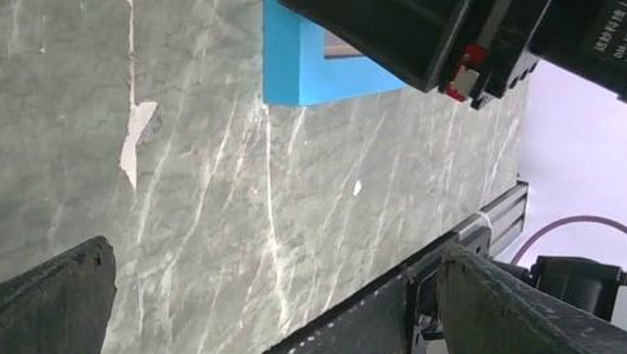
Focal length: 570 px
the spot at pixel (499,101) distance to camera (inches): 23.2
measured depth of the spot at pixel (619,108) (inches): 27.2
the spot at pixel (516,181)-the spot at pixel (280,25) closer to camera: spot at pixel (280,25)
depth reading for the spot at pixel (148,306) (inches): 8.7
which farther the spot at pixel (236,16) or the spot at pixel (387,281): spot at pixel (387,281)
estimated 3D distance, the spot at pixel (148,306) to the spot at pixel (499,101) (inches): 18.4
